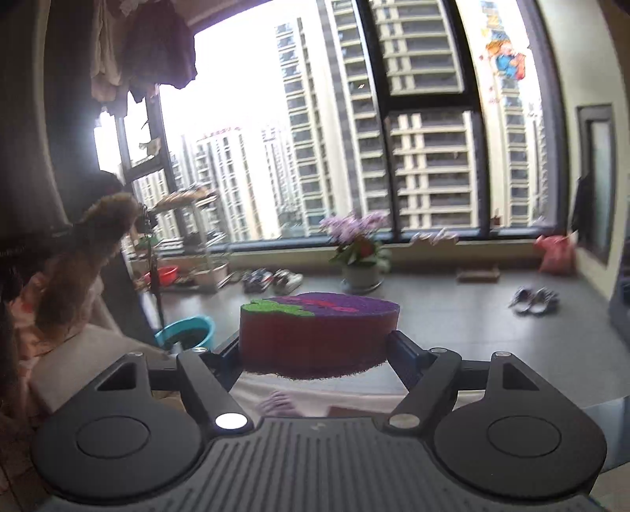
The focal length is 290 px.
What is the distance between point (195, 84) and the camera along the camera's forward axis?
85.82 inches

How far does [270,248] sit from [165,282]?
1145mm

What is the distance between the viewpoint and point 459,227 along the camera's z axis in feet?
6.762

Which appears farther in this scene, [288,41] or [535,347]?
[288,41]

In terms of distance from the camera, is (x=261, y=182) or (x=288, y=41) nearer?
(x=288, y=41)

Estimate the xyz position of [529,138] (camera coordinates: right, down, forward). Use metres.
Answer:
(1.565, -0.938, 1.600)

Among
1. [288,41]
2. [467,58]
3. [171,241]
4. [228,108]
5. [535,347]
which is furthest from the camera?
[171,241]

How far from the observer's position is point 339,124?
2.033 m

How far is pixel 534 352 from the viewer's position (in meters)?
1.055

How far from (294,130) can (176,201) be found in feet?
3.723

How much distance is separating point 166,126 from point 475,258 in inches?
120.25

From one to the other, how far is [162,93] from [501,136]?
3.088m

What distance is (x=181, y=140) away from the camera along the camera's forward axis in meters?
2.451

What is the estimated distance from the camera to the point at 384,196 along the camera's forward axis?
2.157m

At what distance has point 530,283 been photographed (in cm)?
158.1

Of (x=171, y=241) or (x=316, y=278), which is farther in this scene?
(x=171, y=241)

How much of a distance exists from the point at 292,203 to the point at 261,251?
0.495 m

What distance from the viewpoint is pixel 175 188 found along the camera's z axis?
2596 mm

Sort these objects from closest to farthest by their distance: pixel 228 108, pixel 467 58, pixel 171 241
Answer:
pixel 467 58 < pixel 228 108 < pixel 171 241

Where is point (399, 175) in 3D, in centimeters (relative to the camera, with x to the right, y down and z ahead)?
(59.8, -66.4, 205.9)

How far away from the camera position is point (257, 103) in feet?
7.004

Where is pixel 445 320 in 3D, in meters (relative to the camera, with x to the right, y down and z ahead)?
(0.695, 0.305, 1.486)

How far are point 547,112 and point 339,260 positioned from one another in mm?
1985
